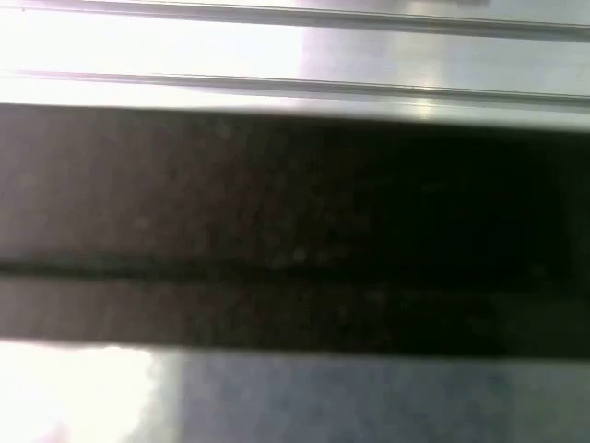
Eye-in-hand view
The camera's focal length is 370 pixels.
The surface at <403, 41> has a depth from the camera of 200 mm.
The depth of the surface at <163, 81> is 198 mm.
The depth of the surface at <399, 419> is 163 mm.
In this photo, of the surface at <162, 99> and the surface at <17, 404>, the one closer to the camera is the surface at <17, 404>.
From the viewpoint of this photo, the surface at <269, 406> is 163 mm away.
